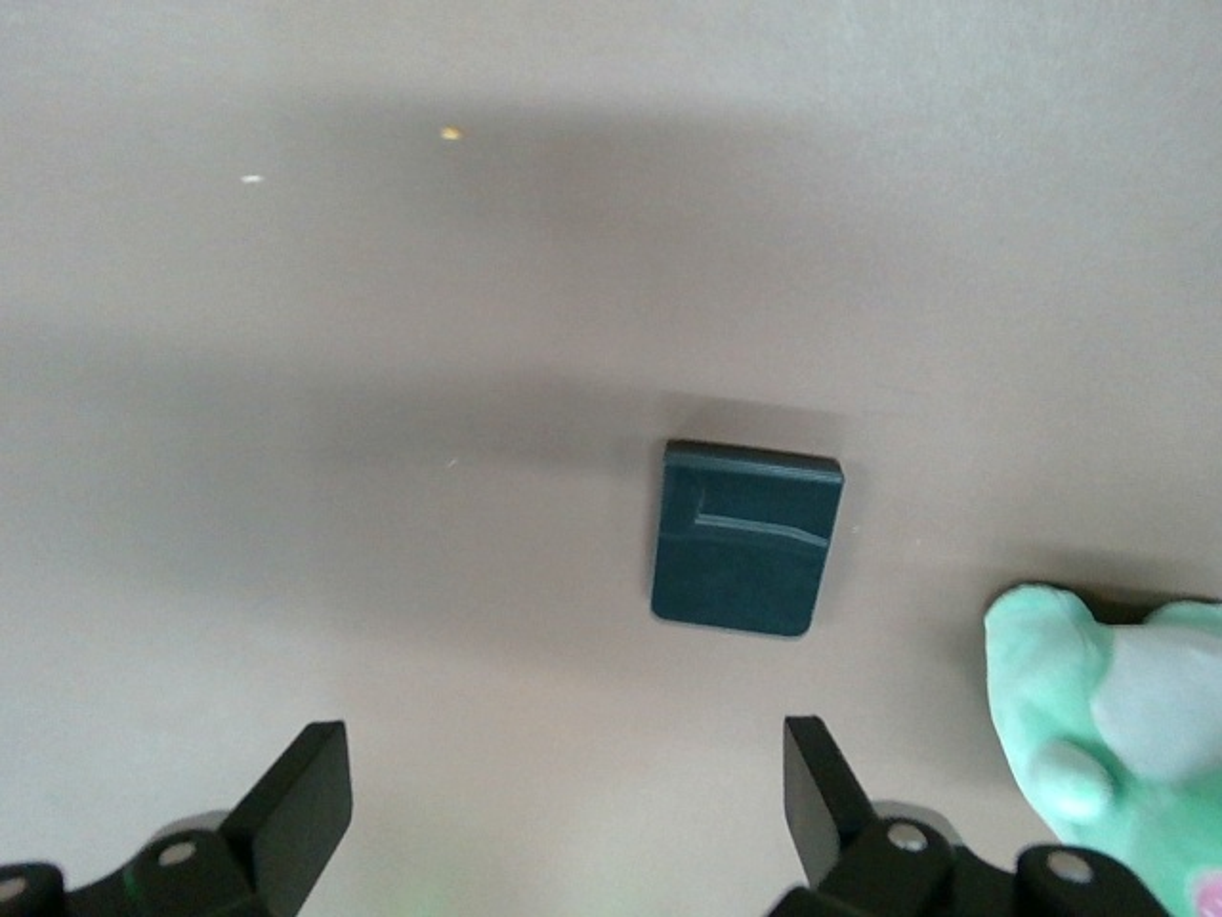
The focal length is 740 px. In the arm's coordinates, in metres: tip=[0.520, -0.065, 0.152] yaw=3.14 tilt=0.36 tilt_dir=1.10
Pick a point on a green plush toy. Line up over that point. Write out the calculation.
Green plush toy: pixel (1104, 711)
Going straight down, the gripper lands at: (648, 445)
Gap right in the image ≈ 0.162 m
Gap up in the image ≈ -0.058 m
Image right, in the arm's axes = (cos(yaw), sin(yaw)) = (cos(3.14), sin(3.14)) = (-1.000, 0.002)
Image up, in the arm's axes = (-sin(yaw), cos(yaw)) = (-0.002, -1.000)
Move = gap right * image right + gap up * image up = 0.162 * (-1.000, 0.002) + (-0.058) * (-0.002, -1.000) = (-0.162, 0.058) m
Goal = tip + move = (0.520, -0.065) + (-0.162, 0.058) = (0.358, -0.007) m
Distance to move = sqrt((-0.162)^2 + 0.058^2) = 0.172 m
Lined up before the move (within 0.02 m)? 0.172 >= 0.02, so no
